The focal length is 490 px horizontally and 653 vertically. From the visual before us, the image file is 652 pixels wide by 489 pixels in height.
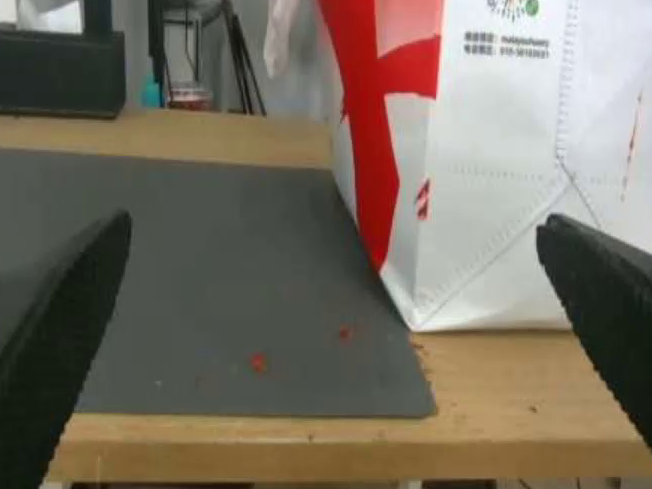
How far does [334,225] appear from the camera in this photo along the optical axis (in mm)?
509

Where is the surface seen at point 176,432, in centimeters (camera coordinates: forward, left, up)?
(26.1, 8.1, -7.6)

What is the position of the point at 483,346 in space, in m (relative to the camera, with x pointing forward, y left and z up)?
(0.358, -0.111, -0.054)

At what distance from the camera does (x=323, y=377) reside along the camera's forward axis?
0.310 m

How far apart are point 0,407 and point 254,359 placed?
25.1 cm

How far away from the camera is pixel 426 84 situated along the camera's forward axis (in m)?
0.327

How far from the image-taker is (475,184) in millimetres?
339

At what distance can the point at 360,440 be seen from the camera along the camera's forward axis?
0.272 metres

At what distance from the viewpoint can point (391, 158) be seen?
353 millimetres

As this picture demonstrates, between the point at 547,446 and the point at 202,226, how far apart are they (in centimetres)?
32.5

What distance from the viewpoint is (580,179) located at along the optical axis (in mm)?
345

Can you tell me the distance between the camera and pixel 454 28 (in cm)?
31.8

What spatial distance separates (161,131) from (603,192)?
0.595 meters

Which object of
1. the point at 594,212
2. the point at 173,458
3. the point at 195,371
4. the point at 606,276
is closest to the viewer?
the point at 606,276

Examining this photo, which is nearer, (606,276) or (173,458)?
(606,276)

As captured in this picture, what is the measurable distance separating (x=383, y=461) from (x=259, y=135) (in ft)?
1.874

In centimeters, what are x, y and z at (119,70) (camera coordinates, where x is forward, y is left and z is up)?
(76.5, 33.4, 21.0)

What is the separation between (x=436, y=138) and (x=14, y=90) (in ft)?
2.206

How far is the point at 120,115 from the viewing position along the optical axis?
78.7 centimetres

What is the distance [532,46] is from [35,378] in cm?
32.6

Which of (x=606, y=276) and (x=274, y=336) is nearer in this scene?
(x=606, y=276)

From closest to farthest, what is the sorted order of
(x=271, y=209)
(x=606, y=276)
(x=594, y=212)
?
(x=606, y=276)
(x=594, y=212)
(x=271, y=209)

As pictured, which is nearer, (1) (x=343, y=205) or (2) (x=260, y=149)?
(1) (x=343, y=205)
